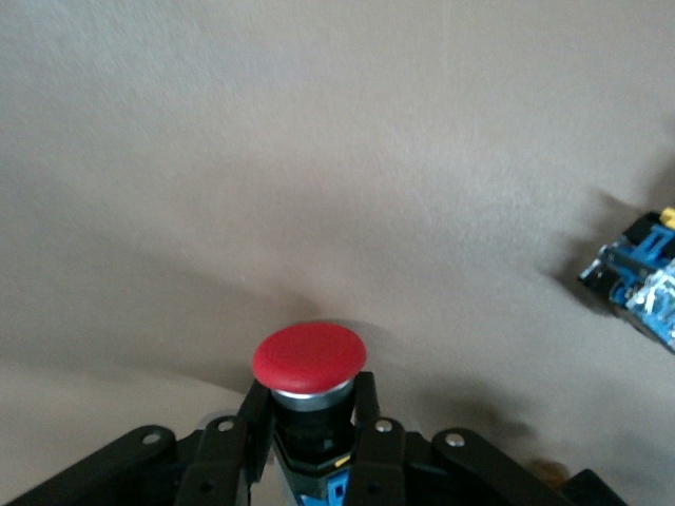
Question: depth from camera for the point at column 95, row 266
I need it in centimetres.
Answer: 14.7 centimetres.

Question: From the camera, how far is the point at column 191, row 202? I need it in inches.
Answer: Roughly 5.7 inches from the viewpoint.

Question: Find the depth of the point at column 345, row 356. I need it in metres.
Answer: The camera is 0.146 metres from the point at column 345, row 356.

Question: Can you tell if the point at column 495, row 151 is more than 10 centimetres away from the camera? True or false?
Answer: true

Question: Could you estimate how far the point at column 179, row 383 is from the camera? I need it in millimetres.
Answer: I'd estimate 164 millimetres.

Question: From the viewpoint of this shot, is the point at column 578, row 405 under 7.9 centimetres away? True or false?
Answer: false

